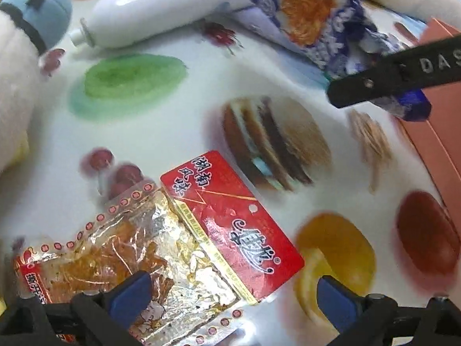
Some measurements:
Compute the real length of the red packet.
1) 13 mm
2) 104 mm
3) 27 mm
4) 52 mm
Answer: 2) 104 mm
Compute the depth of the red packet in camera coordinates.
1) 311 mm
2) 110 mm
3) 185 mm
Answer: 3) 185 mm
